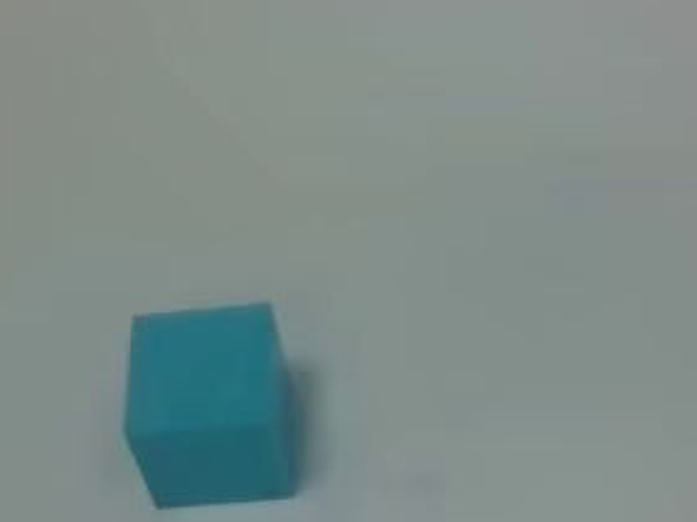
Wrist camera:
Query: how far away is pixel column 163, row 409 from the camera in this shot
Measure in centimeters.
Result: roughly 39cm
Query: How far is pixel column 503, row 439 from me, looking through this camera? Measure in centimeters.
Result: roughly 42cm
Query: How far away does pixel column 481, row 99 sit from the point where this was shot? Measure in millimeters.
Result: roughly 512mm
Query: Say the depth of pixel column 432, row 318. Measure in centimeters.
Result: roughly 45cm
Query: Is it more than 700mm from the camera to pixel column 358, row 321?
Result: no
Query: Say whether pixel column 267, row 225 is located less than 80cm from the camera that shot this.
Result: yes
